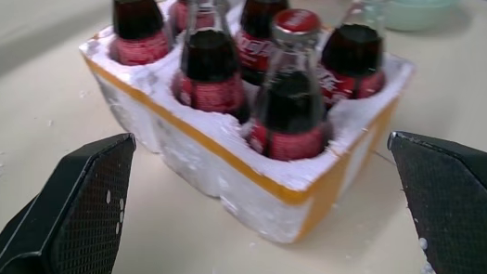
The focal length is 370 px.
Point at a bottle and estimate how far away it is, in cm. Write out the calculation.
Location: (291, 130)
Endpoints: (284, 160), (315, 15)
Apparent size = √((315 - 284)² + (160 - 15)²) = 148 px
Real size ≈ 9.2 cm
Depth = focal length × real size / apparent size = 370 × 9.2 / 148 = 23.0 cm
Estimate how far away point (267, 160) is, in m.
0.237
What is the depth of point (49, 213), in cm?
6.2
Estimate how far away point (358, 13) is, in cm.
25.4
